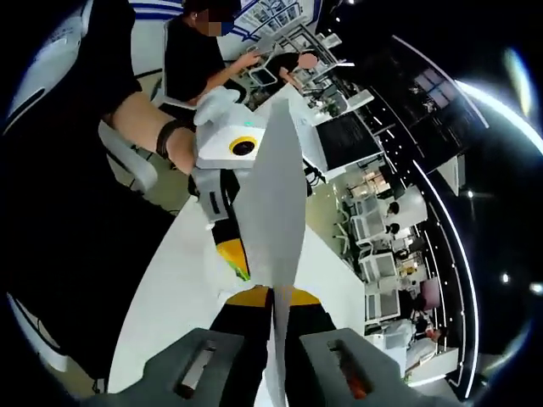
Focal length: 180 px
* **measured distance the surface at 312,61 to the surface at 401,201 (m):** 5.21
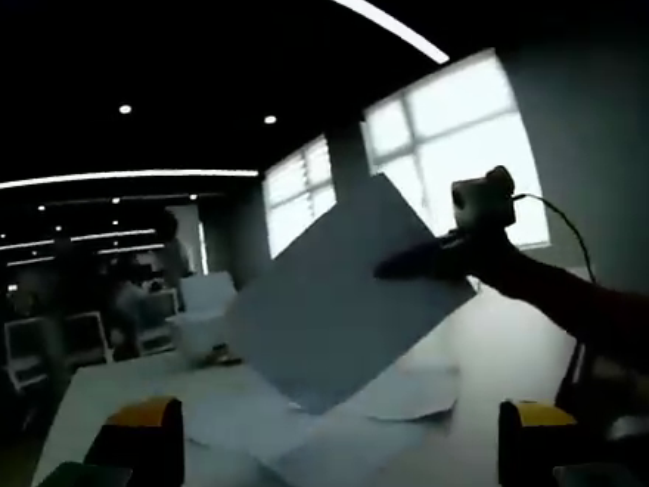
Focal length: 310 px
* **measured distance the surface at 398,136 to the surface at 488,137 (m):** 0.99
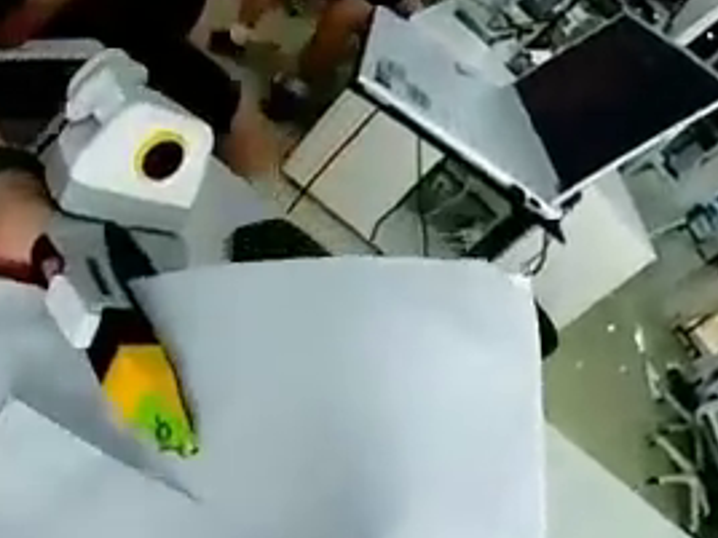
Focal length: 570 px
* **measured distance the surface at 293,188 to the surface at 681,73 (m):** 1.66
